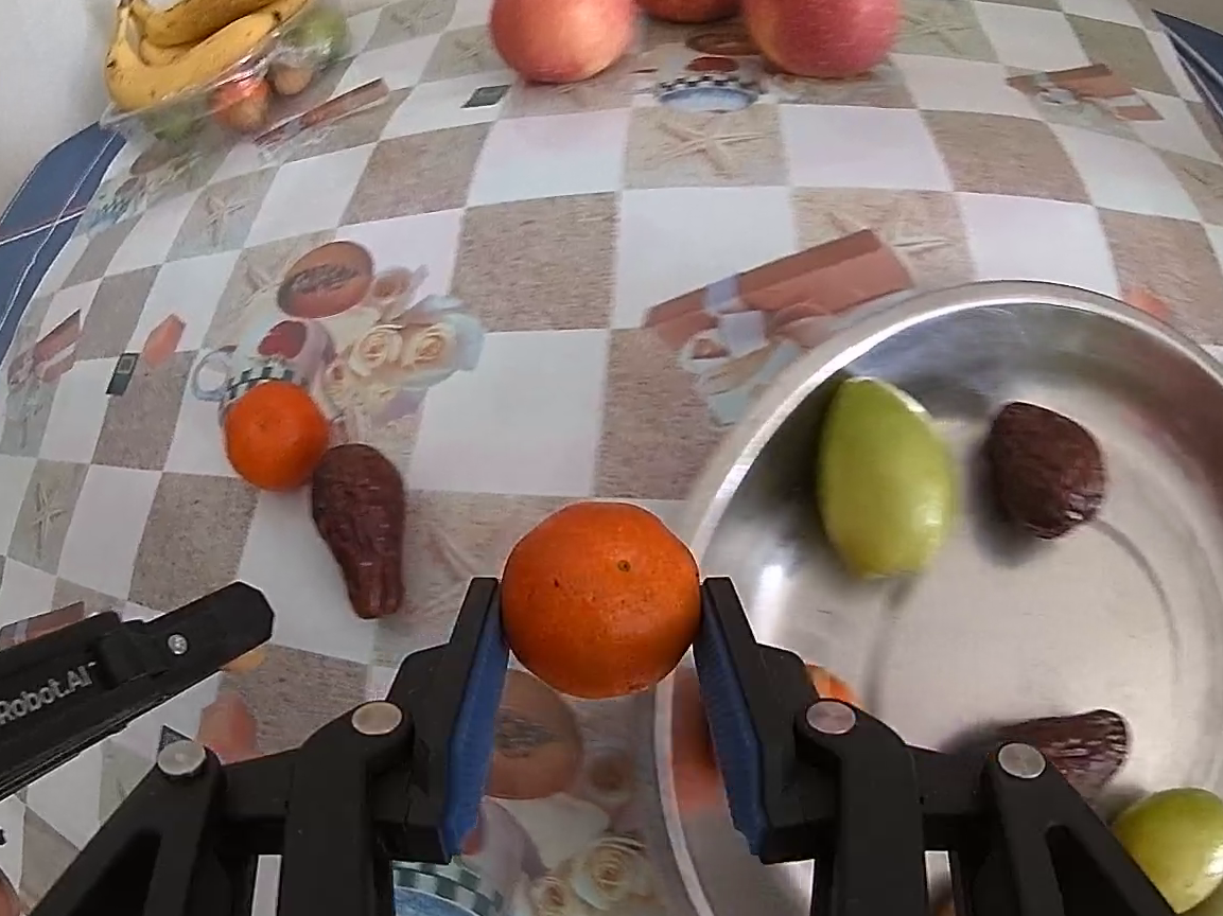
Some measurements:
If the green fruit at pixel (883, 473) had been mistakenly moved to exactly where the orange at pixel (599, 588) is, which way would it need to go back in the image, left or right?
right
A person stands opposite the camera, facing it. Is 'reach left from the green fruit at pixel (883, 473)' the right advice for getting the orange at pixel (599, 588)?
no
